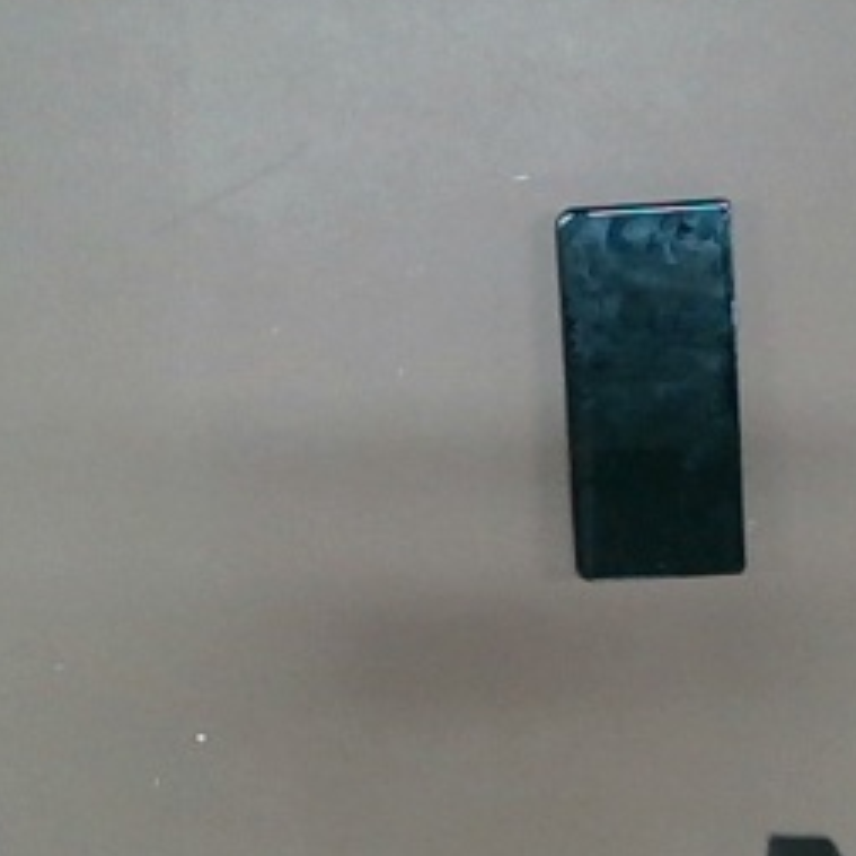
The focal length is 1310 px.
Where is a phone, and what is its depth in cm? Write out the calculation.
Pixel: (647, 265)
Edge pixels: (642, 203), (662, 572)
Span in pixels = √((662 - 642)² + (572 - 203)²) = 370 px
Actual span ≈ 15.4 cm
Distance = focal length × actual span / span in pixels = 1310 × 15.4 / 370 = 54.5 cm
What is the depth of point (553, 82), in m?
0.54
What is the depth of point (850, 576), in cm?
56.3
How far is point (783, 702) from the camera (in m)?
0.57
